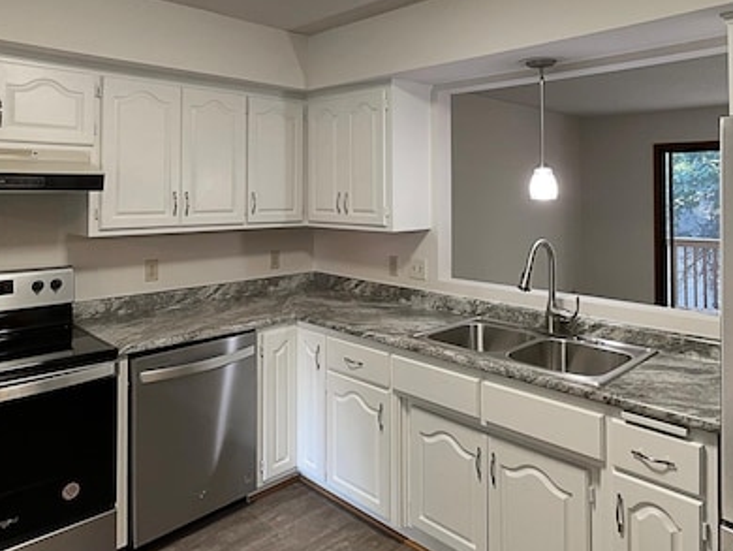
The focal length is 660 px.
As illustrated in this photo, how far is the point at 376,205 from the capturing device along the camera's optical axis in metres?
3.32

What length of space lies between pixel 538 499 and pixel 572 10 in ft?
5.59

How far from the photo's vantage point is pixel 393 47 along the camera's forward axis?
309cm

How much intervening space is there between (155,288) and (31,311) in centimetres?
69

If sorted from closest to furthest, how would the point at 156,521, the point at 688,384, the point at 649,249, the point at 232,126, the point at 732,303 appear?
the point at 732,303 < the point at 688,384 < the point at 156,521 < the point at 232,126 < the point at 649,249

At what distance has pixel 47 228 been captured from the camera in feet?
9.94

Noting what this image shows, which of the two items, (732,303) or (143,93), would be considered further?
(143,93)

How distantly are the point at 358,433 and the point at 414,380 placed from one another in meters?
0.50

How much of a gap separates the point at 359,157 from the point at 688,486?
2.22 meters

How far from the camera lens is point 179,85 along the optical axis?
3.19m

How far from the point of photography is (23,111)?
2653mm

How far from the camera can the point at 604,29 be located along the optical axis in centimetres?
230

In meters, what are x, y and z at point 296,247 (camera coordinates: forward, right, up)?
(4.12, -0.44, 0.17)

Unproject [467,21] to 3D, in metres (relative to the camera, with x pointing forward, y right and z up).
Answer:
(2.76, 0.41, 1.01)

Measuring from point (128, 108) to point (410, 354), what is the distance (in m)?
1.66

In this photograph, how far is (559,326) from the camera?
2.85 metres

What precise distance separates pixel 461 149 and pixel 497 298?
184 cm

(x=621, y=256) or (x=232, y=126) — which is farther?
(x=621, y=256)

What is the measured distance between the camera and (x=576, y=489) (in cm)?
209

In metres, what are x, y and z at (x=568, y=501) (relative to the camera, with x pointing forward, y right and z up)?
(2.11, 0.67, -0.75)

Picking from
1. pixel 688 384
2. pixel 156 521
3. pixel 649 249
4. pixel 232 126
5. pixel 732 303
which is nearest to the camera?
pixel 732 303

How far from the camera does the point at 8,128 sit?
2605mm

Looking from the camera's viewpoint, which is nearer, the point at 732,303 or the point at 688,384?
the point at 732,303
